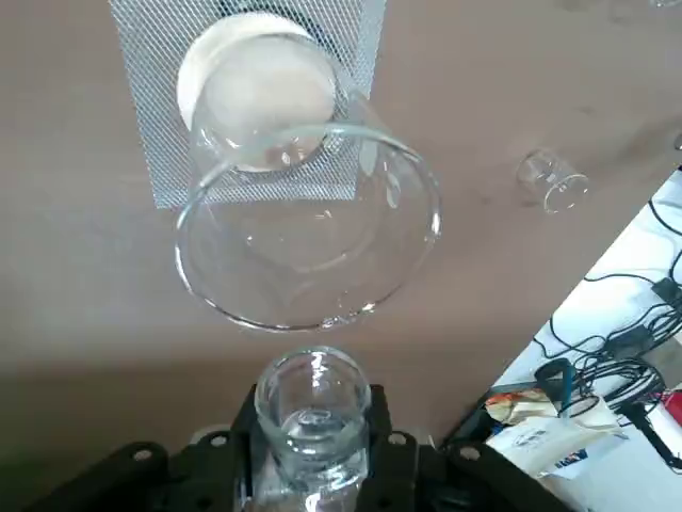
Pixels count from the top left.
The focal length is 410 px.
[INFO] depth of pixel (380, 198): 184 mm
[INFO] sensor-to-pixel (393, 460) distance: 98 mm
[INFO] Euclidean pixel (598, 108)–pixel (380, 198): 389 mm
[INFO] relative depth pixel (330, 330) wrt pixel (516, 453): -428 mm
